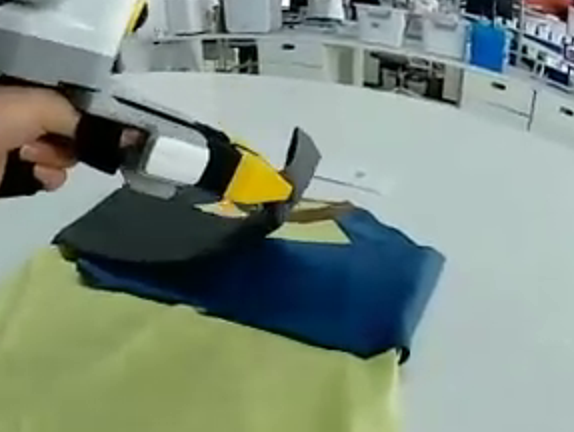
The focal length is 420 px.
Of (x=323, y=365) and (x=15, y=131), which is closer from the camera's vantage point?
(x=15, y=131)

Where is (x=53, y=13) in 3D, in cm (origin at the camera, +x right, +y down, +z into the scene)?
(-9.3, -9.7, 15.2)

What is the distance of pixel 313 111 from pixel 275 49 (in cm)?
174.3

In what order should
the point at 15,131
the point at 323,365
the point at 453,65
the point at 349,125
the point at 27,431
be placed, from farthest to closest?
1. the point at 453,65
2. the point at 349,125
3. the point at 323,365
4. the point at 27,431
5. the point at 15,131

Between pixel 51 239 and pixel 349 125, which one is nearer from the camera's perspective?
pixel 51 239

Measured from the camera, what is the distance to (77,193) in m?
0.480

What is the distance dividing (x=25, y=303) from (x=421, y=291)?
0.322 metres

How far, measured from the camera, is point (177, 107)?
83.6 cm

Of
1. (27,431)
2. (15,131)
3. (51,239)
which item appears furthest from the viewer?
(51,239)

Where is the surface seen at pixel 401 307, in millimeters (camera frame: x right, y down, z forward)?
(85, 62, 297)

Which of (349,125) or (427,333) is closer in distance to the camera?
(427,333)

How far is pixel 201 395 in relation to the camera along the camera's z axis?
0.763 ft

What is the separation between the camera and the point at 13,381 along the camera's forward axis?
224 mm

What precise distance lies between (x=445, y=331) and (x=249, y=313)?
0.500 feet

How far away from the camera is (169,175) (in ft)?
0.657

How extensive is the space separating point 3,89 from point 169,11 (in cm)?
276.7

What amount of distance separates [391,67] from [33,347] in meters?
4.607

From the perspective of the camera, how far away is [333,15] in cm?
429.0

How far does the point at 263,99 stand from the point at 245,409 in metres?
0.752

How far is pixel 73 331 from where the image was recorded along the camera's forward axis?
0.886 feet

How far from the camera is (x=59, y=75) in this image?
0.161 meters

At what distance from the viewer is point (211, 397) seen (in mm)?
232

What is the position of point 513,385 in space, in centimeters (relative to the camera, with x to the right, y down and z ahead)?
(17.2, 10.6, 25.8)
